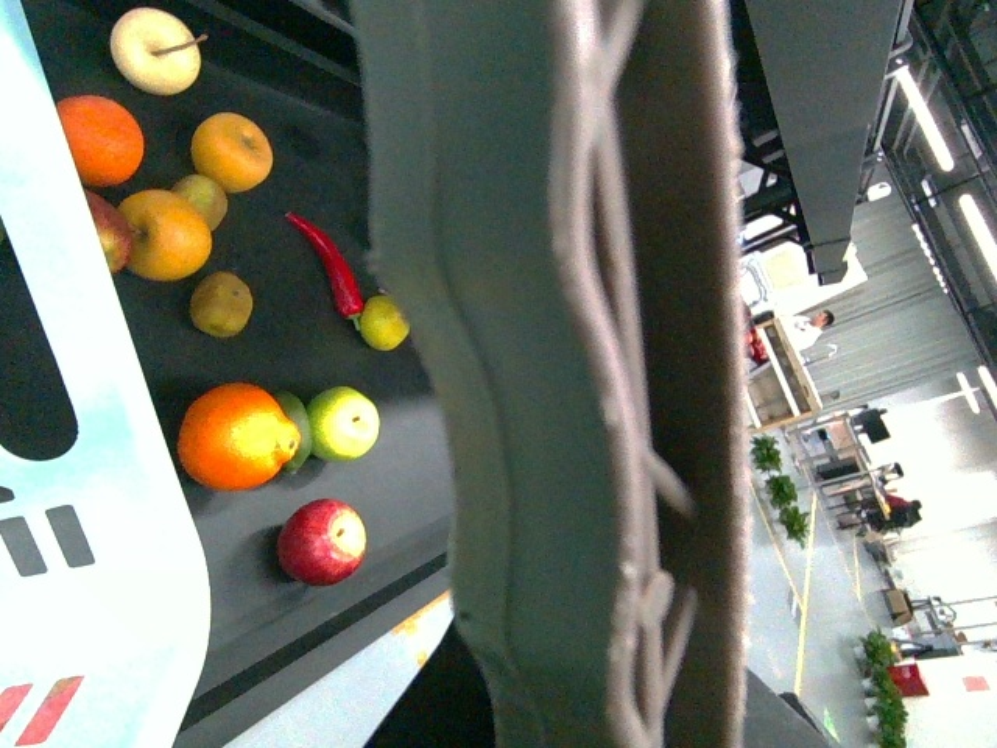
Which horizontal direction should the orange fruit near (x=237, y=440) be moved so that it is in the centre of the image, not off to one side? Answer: right
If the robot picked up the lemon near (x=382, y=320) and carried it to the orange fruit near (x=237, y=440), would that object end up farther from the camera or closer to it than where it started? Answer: closer
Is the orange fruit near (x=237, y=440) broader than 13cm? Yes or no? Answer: no
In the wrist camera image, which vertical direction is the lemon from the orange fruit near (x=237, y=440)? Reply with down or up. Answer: up
